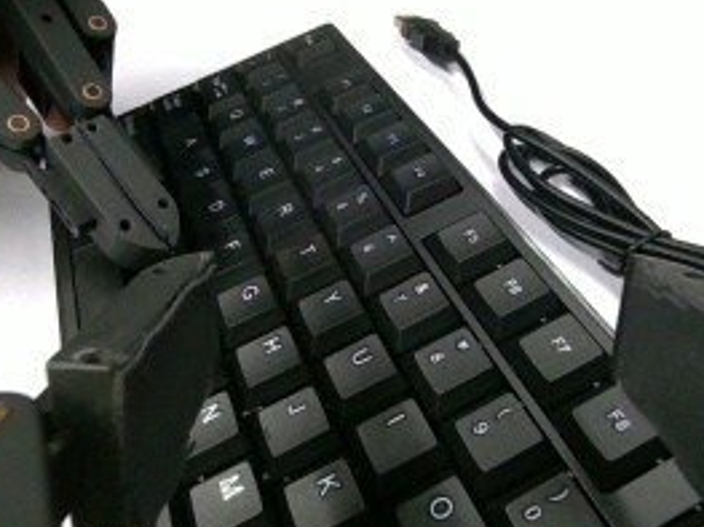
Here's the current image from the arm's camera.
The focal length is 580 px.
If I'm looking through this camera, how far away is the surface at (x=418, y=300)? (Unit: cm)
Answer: Close to 14.4 centimetres.
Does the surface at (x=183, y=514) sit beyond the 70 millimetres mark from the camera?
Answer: Yes
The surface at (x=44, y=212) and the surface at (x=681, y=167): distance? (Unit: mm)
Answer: roughly 230 millimetres
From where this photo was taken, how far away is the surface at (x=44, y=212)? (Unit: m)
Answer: About 0.228 metres from the camera.
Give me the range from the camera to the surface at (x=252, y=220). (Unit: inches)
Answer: Maybe 7.1 inches.
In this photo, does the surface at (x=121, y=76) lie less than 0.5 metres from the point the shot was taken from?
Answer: Yes
